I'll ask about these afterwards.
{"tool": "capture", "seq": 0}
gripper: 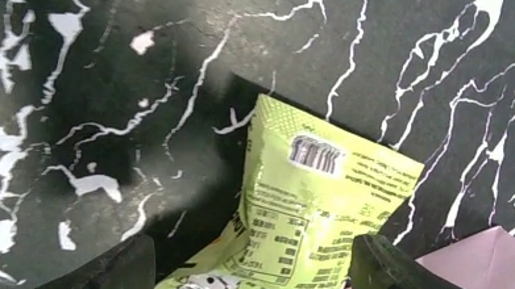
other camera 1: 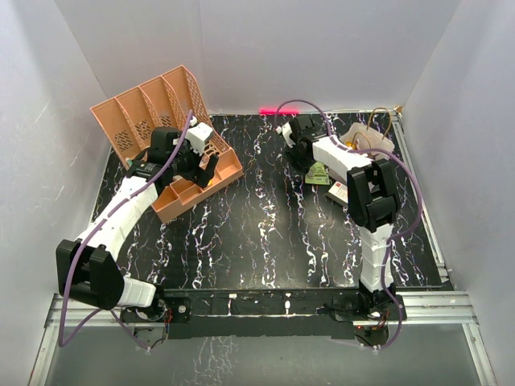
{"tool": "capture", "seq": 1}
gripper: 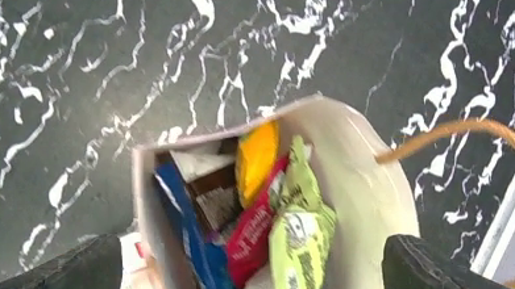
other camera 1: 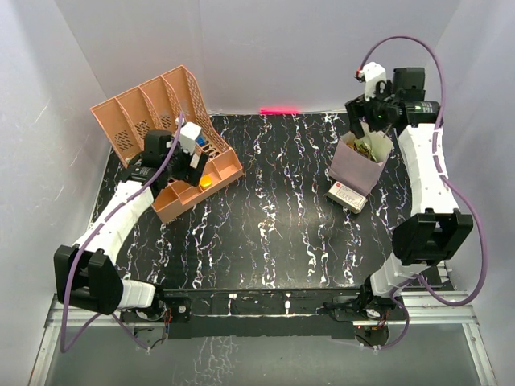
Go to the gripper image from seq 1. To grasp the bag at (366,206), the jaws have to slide right.
